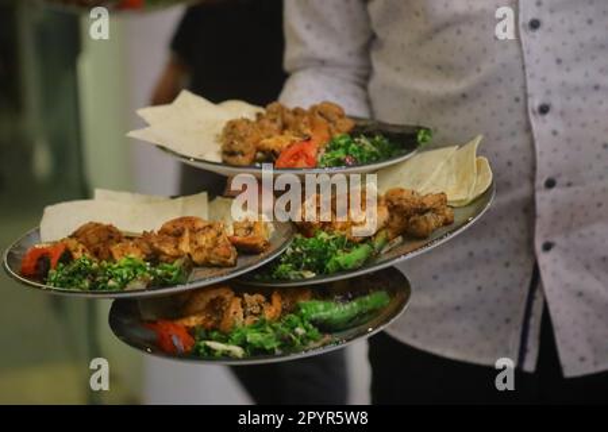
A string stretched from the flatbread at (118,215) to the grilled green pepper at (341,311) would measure 0.25 m.
